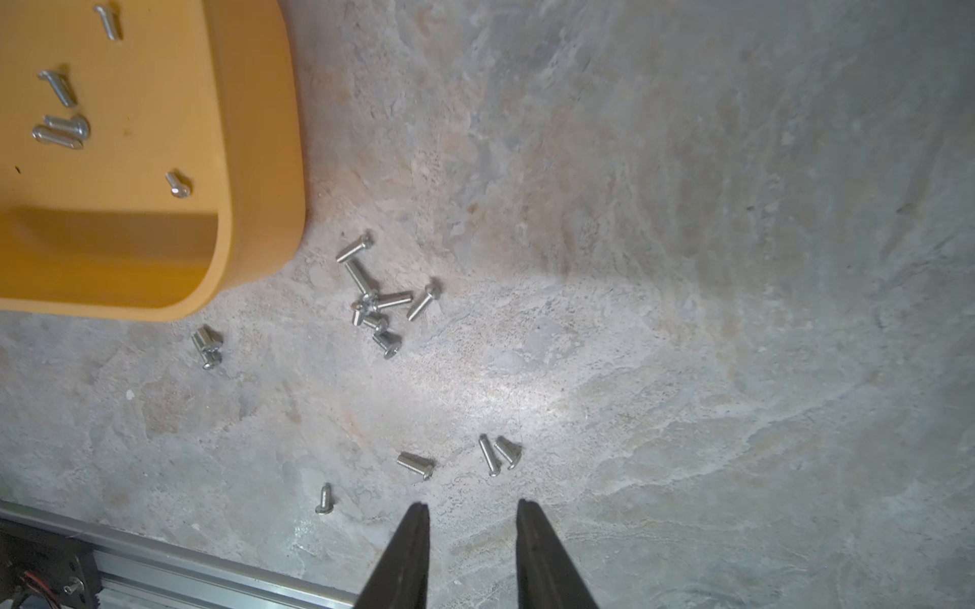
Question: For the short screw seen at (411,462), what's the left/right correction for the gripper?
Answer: Left 1.6 in

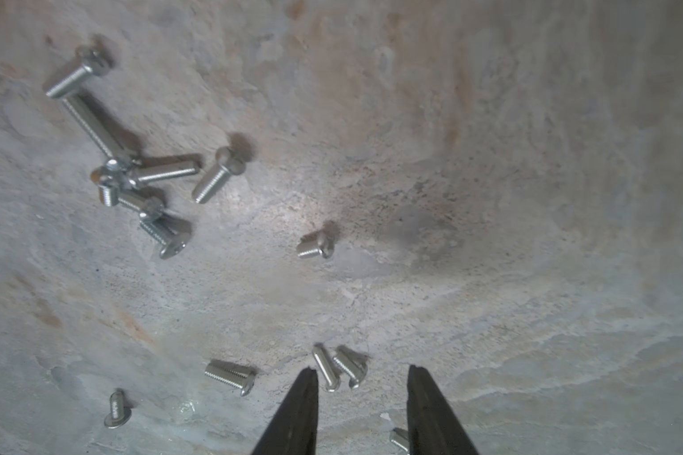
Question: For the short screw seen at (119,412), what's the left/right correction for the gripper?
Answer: Left 5.4 in

